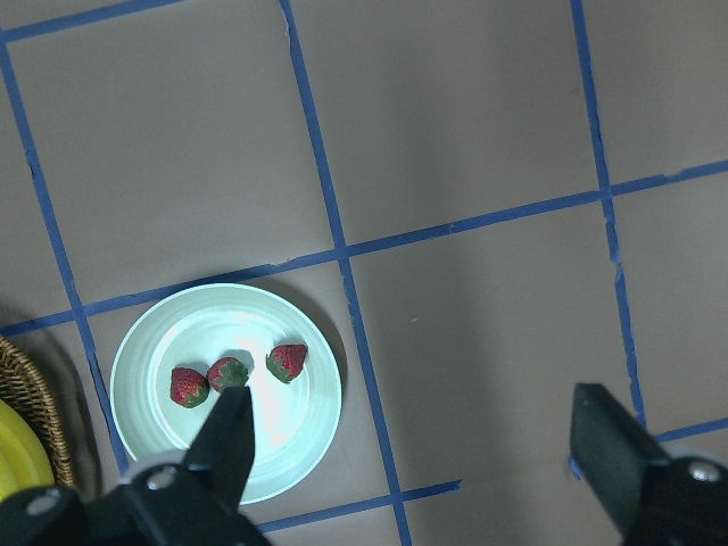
Is the strawberry at pixel (284,361) more than 1.8 centimetres in width? Yes or no?
yes
Depth to the pale green plate at pixel (208,323), please. (in cm)
46.6 centimetres or so.
How far is the strawberry at pixel (284,361) from me, looking through this camera in cm?
Roughly 44.8 centimetres from the viewpoint.
